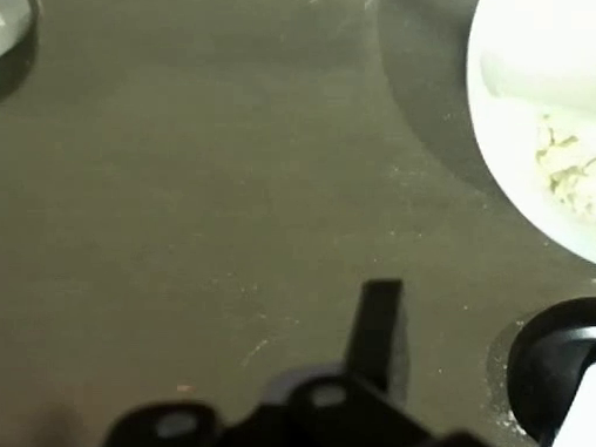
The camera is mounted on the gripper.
Query: What's the range from the camera to the black lid @ (568, 364)? Use a full sentence.
Result: The black lid @ (568, 364) sits 15.9 in from the camera.
Query: What's the distance from my viewpoint to the point at (412, 180)? Use a full sentence.
Result: The estimated depth of the point at (412, 180) from the camera is 16.2 in.
Query: What distance separates the point at (230, 94) from the camera? Use a full sentence.
Result: The range from the camera to the point at (230, 94) is 16.5 in.
Query: Are the camera and the point at (546, 223) less than 20 in apart?
Result: yep
Query: how much deeper in the frame is the point at (232, 19) than the point at (168, 412)
Use a full sentence.
Result: Measured from the camera, the point at (232, 19) sits behind the point at (168, 412) by 11.3 in.
Query: Is the point at (8, 141) at less than 8.2 in from the camera?
Result: nope
Query: How far away from the viewer does the point at (121, 45) sit? Use a full sentence.
Result: The scene depth at the point at (121, 45) is 16.7 in.
